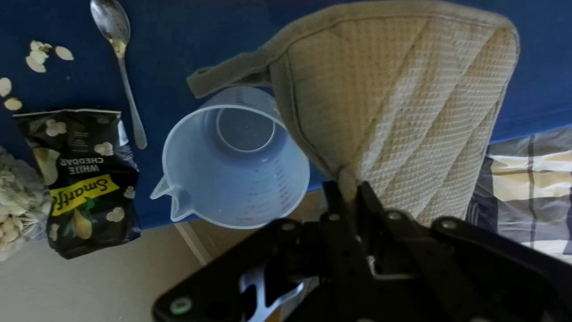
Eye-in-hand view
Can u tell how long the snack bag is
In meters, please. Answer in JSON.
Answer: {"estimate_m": 0.165}
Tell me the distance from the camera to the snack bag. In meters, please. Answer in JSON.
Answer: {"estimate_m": 0.394}
